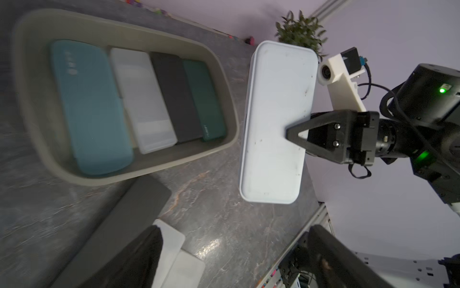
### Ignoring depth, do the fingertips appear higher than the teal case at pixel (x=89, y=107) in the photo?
No

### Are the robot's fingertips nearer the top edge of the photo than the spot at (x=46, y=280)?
Yes

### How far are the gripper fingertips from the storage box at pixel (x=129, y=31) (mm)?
373 mm

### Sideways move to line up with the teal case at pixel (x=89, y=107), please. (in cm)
Left: 23.4 cm

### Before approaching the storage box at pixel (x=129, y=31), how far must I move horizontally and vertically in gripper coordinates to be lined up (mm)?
Left: 191 mm / up: 125 mm

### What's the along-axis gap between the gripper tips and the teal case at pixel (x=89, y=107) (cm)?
19.9 cm

